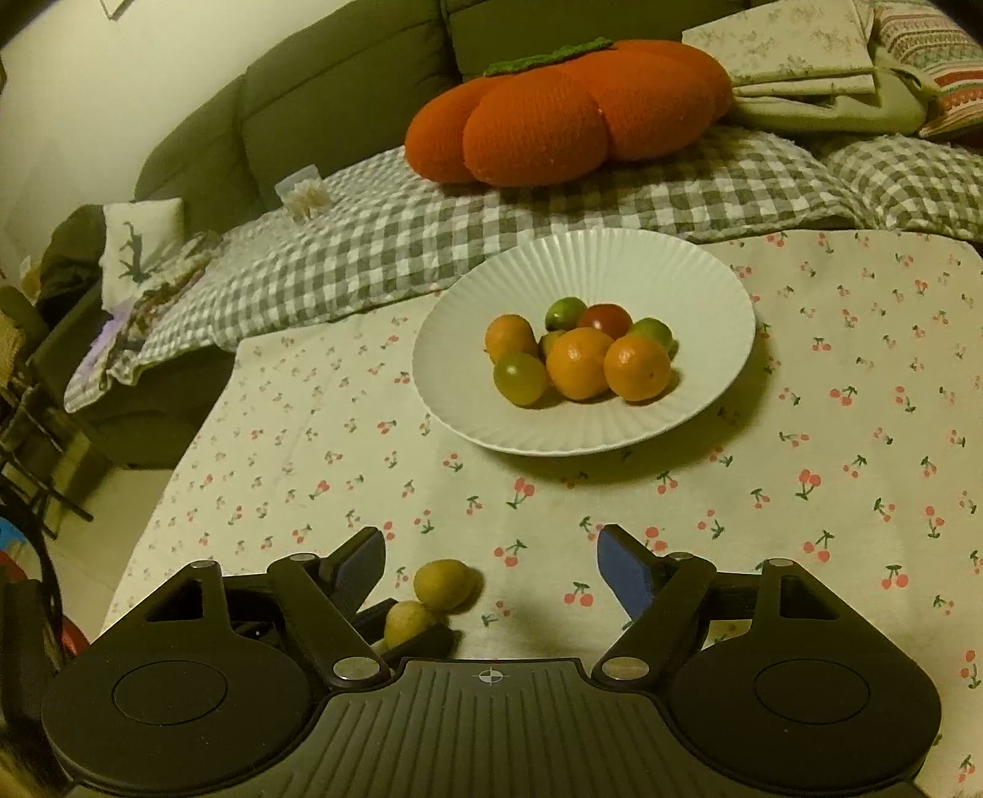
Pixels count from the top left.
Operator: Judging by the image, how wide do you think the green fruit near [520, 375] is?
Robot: Around 1.3 inches across.
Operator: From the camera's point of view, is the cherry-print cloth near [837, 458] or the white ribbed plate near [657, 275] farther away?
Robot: Farther: the white ribbed plate
